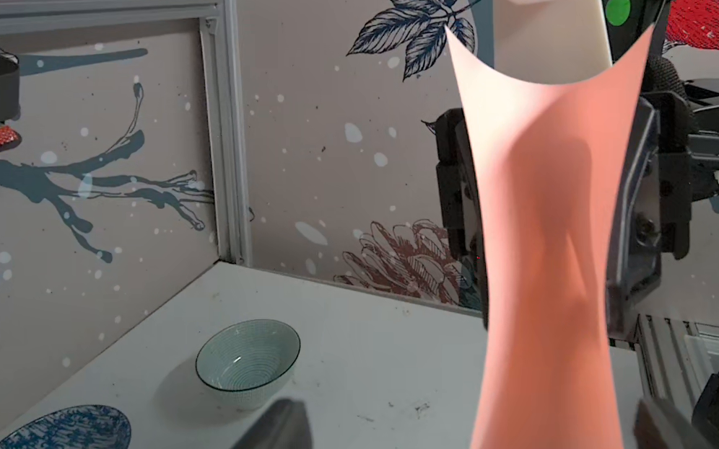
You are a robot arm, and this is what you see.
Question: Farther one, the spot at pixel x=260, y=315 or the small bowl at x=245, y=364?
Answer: the spot at pixel x=260, y=315

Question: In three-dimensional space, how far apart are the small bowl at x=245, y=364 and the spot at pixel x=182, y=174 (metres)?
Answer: roughly 0.358 m

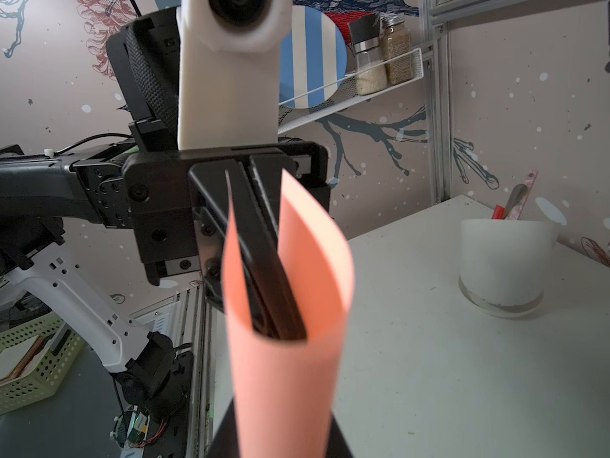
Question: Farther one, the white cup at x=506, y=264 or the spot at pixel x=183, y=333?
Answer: the spot at pixel x=183, y=333

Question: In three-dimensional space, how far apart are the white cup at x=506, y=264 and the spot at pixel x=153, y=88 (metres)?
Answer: roughly 0.487 m

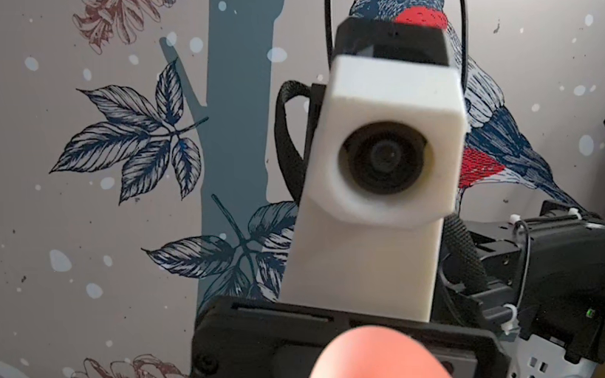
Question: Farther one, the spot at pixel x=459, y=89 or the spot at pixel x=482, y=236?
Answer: the spot at pixel x=482, y=236

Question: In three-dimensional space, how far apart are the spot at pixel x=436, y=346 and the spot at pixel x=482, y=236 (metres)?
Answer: roughly 0.205 m

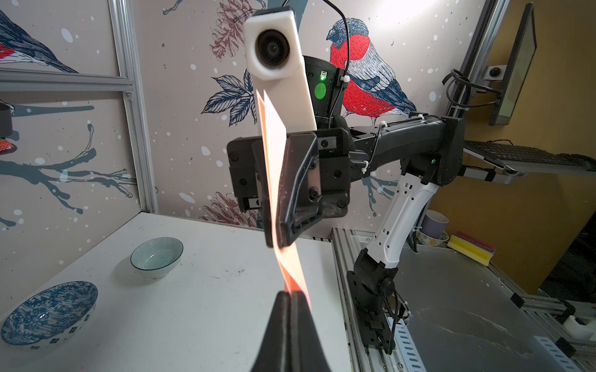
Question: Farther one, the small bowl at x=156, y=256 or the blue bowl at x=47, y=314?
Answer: the small bowl

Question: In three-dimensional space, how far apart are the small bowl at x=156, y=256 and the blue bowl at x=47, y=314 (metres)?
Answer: roughly 0.200 m

